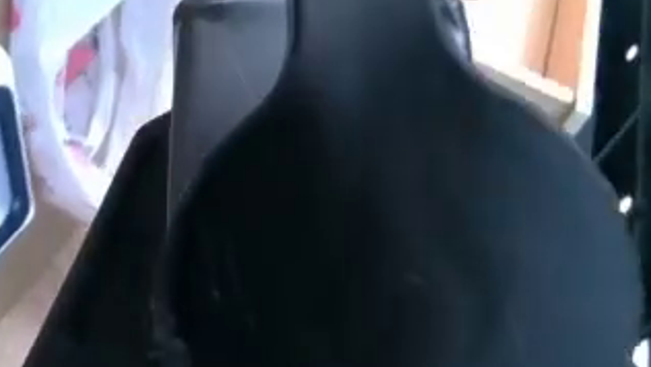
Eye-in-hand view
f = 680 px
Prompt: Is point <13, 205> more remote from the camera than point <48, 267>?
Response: no

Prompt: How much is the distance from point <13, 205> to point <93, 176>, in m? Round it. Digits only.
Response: 0.15

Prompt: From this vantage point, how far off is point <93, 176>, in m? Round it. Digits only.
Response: 0.47

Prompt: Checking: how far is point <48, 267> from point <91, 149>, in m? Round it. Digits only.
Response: 0.12

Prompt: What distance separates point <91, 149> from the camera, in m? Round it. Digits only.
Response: 0.49

